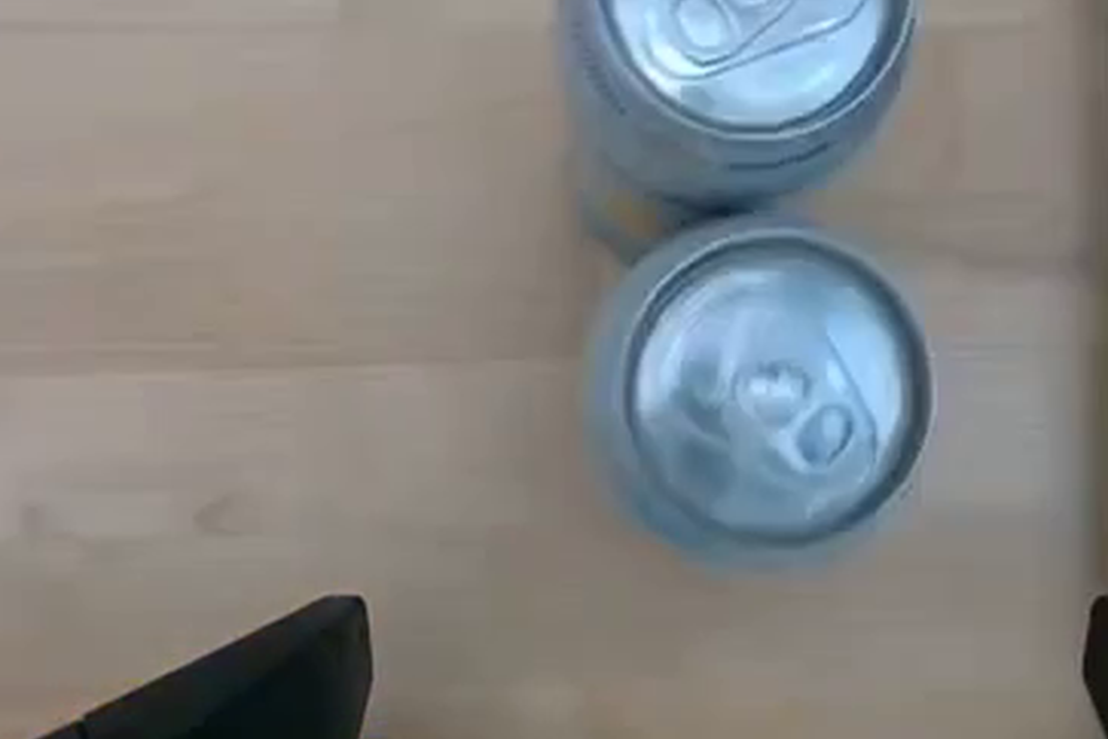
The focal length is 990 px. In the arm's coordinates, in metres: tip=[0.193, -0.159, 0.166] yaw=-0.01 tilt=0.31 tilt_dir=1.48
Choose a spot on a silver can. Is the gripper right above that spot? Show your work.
Silver can: pixel (758, 410)
Where the gripper would land: (685, 542)
Offset right in the picture ≈ 0.012 m
Offset up in the picture ≈ 0.023 m
Picture right, in the arm's axes = (cos(yaw), sin(yaw)) = (cos(-0.01), sin(-0.01)) = (1.000, -0.010)
Picture up, in the arm's axes = (-sin(yaw), cos(yaw)) = (0.010, 1.000)
Move = offset right · picture right + offset up · picture up = 0.012 · (1.000, -0.010) + 0.023 · (0.010, 1.000) = (0.012, 0.023) m
Goal = tip + move = (0.193, -0.159) + (0.012, 0.023) = (0.205, -0.136) m
Distance to move = √(0.012² + 0.023²) = 0.026 m
Lined up (within 0.02 m)? 0.026 ≥ 0.02, so no
